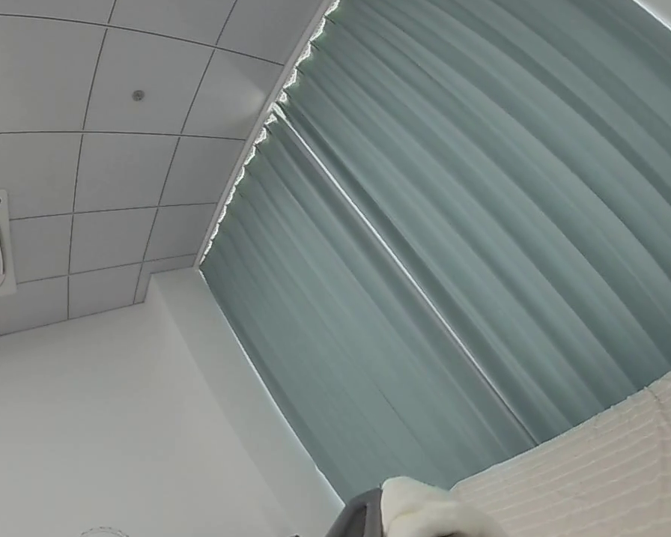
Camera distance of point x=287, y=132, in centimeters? The camera is 251cm from point x=287, y=132.
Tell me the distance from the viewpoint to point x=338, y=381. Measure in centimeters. Its depth is about 250cm.
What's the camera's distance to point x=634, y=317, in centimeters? That's 129cm.
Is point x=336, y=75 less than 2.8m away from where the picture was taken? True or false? True.
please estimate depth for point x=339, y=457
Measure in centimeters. Point x=339, y=457 sits about 263cm away.
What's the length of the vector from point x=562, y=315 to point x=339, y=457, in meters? Straight line: 1.89m.
